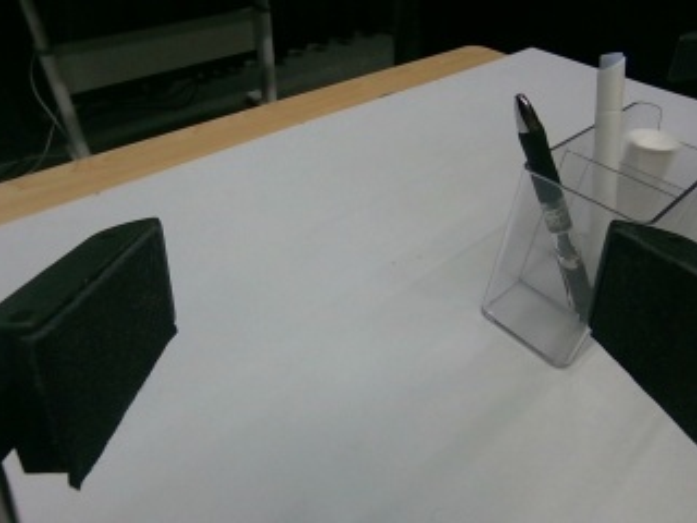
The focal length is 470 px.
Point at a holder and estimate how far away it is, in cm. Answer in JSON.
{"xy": [652, 190], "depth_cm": 23.5}
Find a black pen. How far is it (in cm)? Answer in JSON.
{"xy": [541, 162], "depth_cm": 22.1}
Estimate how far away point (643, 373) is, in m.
0.080
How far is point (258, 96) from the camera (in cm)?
203.2
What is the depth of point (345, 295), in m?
0.304
